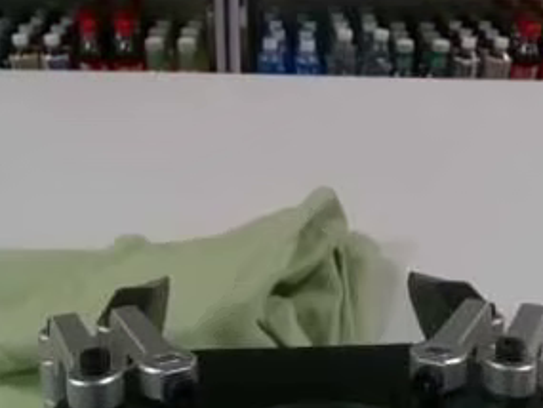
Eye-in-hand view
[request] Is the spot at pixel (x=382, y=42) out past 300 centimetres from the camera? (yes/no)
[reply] No
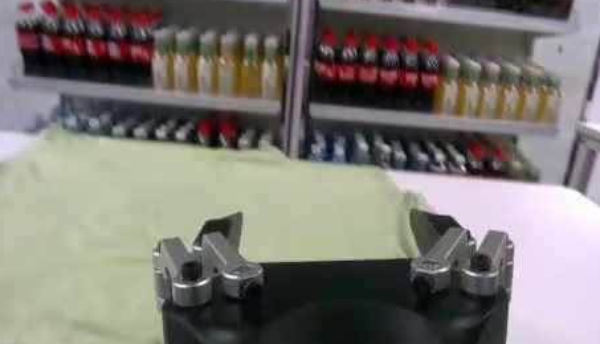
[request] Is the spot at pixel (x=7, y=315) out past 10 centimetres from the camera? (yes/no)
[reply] Yes
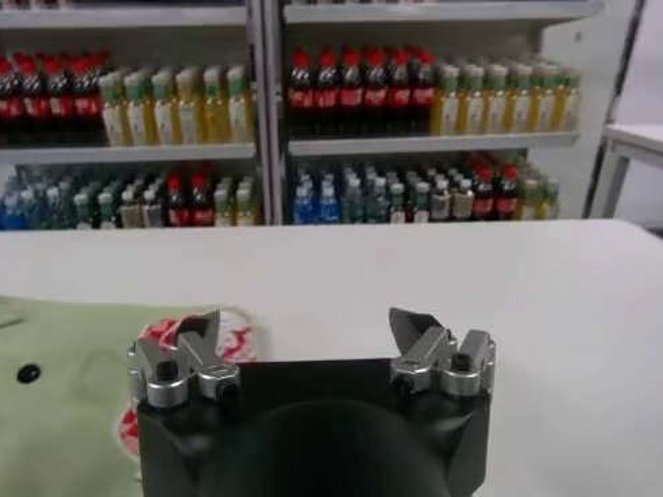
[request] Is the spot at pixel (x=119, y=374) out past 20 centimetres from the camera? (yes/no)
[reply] Yes
